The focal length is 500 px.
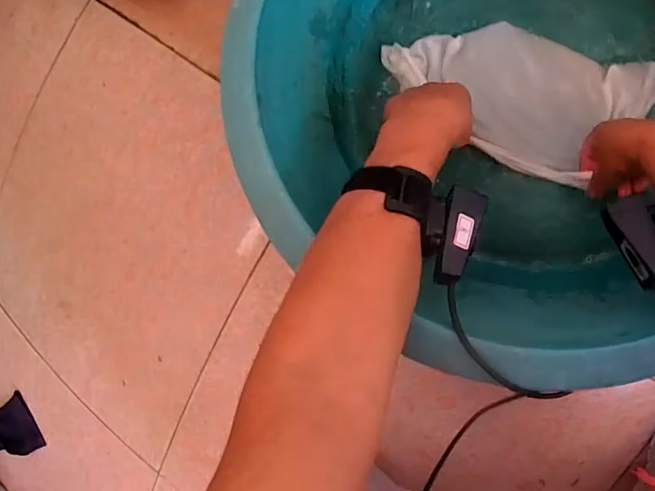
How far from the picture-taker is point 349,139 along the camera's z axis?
0.509 m

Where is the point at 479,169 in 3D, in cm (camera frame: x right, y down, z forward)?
(15.2, -7.9, 49.1)

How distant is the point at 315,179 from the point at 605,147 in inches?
10.13

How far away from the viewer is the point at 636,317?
0.334m

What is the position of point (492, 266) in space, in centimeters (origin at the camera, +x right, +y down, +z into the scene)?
(16.5, 2.1, 48.2)

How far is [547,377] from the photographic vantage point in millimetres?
328

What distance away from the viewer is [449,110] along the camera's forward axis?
0.374 meters

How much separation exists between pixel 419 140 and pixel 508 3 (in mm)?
257

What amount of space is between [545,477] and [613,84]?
45.5 centimetres

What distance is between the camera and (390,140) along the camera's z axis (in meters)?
0.359

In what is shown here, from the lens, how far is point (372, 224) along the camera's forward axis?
0.311 meters

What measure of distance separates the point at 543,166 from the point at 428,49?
0.576 ft

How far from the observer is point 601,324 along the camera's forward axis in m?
0.338

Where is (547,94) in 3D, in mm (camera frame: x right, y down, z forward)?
(219, -162, 468)

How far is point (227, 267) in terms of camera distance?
0.601m

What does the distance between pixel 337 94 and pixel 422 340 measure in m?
0.276

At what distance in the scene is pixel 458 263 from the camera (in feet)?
1.114
